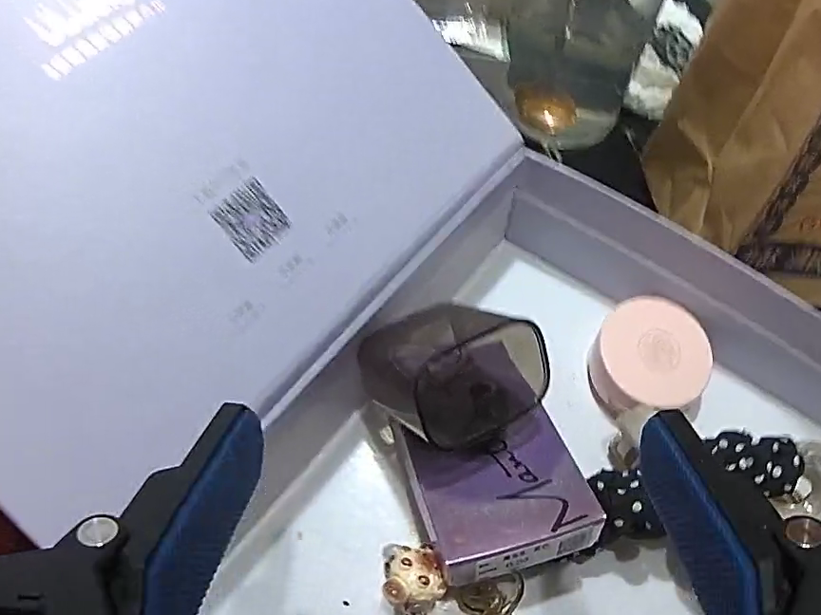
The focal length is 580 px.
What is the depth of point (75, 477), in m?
0.124
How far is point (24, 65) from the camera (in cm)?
13.4
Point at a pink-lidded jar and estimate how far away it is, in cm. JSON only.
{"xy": [654, 355], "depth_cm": 21.9}
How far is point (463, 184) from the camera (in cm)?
21.3
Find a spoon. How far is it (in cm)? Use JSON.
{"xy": [548, 114], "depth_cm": 31.2}
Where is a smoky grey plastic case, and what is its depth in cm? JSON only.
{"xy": [458, 383], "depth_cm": 15.9}
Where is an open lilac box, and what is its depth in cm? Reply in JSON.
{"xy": [671, 238], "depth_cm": 21.9}
